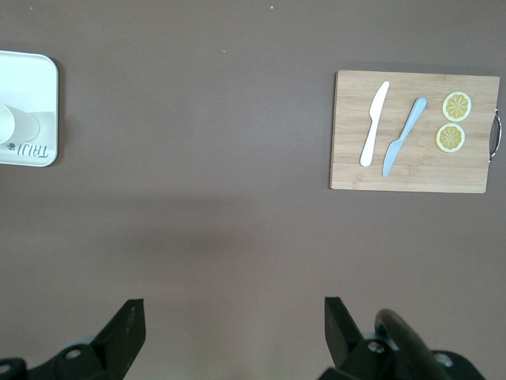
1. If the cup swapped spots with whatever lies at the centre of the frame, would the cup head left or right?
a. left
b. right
b
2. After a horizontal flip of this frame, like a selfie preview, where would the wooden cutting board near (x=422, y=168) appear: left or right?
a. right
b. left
b
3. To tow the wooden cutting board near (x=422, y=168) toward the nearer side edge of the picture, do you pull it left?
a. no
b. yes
a
